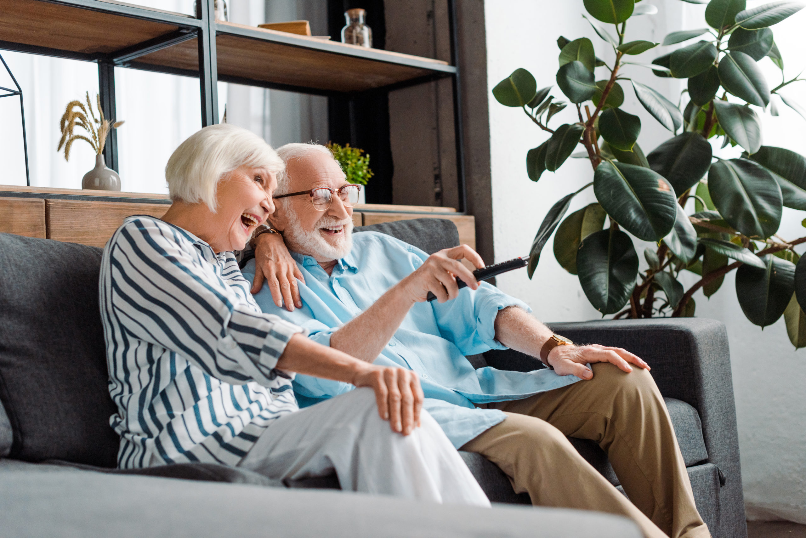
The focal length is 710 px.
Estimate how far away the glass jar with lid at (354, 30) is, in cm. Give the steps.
Opposite edges: (356, 8), (356, 45)
Physical span ≈ 13.2 cm
Apparent span = 45 − 8 = 37 px
Depth = focal length × physical span / apparent span = 710 × 13.2 / 37 = 253.3 cm
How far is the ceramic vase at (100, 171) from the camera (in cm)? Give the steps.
Opposite edges: (81, 182), (120, 182)
Physical span ≈ 10.3 cm
Apparent span = 120 − 81 = 39 px
Depth = focal length × physical span / apparent span = 710 × 10.3 / 39 = 187.5 cm
